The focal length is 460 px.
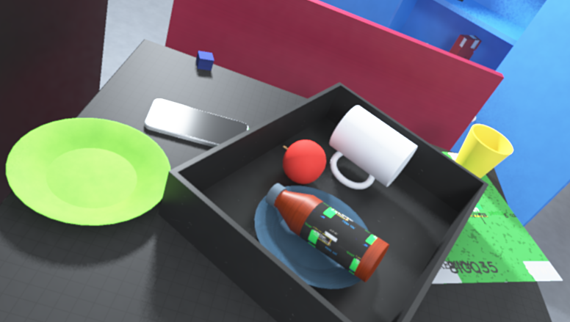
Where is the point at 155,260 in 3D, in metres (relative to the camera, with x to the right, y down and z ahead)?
(-0.145, 0.111, 0.516)

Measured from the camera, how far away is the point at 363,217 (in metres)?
0.680

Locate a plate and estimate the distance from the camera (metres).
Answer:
(87, 171), 0.572 metres

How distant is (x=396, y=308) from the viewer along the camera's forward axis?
575 mm

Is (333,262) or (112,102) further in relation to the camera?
(112,102)

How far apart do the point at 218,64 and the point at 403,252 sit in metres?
0.658

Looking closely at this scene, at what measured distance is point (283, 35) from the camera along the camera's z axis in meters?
1.030

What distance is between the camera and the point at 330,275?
56.5cm

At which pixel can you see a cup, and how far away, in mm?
(482, 154), 827 mm

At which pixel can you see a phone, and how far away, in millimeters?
[192, 123], 699 millimeters

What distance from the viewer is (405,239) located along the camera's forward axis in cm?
67.4

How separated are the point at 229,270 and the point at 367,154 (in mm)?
277

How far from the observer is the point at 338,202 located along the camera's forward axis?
0.658 meters

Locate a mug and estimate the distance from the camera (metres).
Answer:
(369, 148), 0.677 metres

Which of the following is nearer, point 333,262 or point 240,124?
point 333,262

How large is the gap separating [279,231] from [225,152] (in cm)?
12.4

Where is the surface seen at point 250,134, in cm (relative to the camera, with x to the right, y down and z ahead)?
(-4.7, -3.6, 62.0)

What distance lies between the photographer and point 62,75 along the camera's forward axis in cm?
73.8

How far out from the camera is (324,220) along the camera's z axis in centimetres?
55.3

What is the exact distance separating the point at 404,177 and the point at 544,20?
37.84 inches

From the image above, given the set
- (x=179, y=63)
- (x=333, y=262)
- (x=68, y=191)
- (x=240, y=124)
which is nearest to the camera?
(x=68, y=191)
